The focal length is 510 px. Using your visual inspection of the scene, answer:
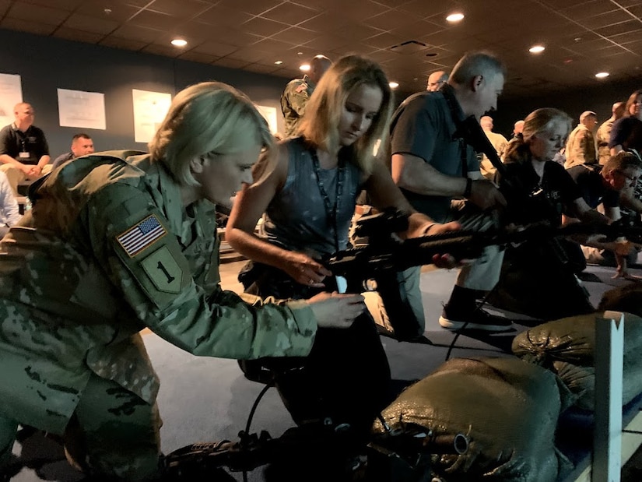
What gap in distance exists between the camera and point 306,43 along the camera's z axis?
5.89m

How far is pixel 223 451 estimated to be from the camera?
1.09 m

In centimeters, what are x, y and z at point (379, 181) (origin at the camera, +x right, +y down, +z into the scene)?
(19, -19, 162)

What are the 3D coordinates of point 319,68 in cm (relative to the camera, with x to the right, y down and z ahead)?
(-1, -92, 271)

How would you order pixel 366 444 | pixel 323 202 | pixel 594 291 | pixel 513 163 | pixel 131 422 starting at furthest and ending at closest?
pixel 594 291 > pixel 513 163 > pixel 323 202 > pixel 131 422 > pixel 366 444

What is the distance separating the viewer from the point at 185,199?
1050mm

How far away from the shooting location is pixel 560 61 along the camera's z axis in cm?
719

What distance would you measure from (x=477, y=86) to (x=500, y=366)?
1.14 metres

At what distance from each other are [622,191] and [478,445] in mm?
2956

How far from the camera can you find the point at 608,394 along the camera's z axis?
46.1 inches

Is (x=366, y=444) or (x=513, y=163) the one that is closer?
(x=366, y=444)

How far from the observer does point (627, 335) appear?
5.13 ft

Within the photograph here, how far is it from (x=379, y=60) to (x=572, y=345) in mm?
5890

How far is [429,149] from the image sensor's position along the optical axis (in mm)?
1930

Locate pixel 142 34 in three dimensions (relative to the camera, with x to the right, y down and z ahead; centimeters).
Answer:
(-193, -222, 545)

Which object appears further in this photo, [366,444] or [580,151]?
[580,151]

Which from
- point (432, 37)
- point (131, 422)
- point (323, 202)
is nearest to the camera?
point (131, 422)

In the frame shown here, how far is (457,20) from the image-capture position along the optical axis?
520 centimetres

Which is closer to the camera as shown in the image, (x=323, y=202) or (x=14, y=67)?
(x=323, y=202)

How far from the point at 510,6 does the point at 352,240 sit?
4504 millimetres

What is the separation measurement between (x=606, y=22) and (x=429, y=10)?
6.86 ft

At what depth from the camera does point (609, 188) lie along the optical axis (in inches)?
129

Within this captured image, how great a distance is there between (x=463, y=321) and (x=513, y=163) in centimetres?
79
